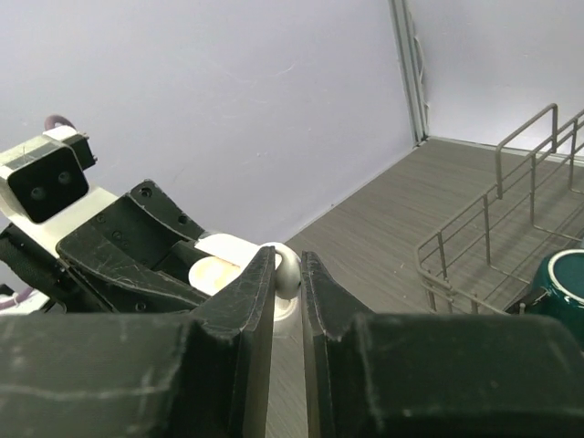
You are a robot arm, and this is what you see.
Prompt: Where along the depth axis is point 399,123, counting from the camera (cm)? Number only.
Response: 90.7

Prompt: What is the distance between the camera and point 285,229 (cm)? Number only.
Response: 84.4

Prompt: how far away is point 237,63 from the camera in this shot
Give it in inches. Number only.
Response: 25.7

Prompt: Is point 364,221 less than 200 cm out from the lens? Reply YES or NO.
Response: YES

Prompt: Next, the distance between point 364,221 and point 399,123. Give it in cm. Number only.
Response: 33.6

